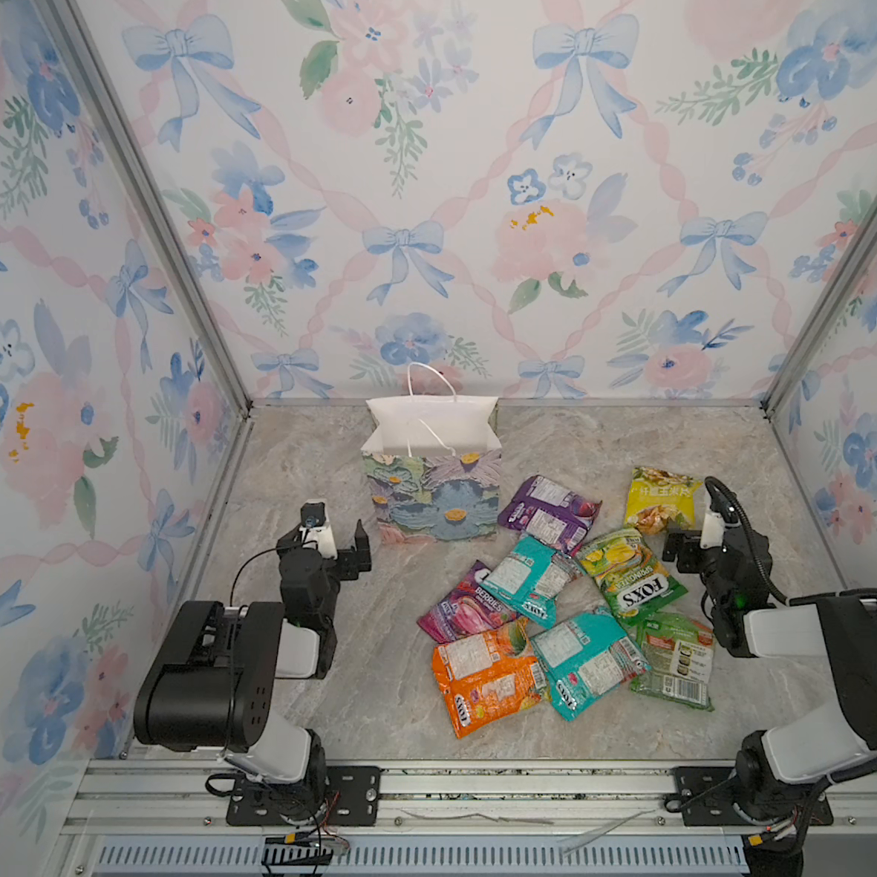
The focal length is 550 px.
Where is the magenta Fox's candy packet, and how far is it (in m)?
(469, 608), 0.896 m
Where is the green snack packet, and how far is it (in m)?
(670, 675), 0.849 m
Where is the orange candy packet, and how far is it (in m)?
(483, 679), 0.825 m
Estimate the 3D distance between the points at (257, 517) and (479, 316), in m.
0.576
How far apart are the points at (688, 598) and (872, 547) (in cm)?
33.2
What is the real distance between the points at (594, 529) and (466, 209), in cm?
60.5
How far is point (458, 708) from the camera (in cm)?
81.2
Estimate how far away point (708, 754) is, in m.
0.794
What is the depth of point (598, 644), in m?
0.861
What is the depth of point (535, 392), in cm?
126.2
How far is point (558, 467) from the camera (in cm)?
112.4
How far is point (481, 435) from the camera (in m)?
0.854
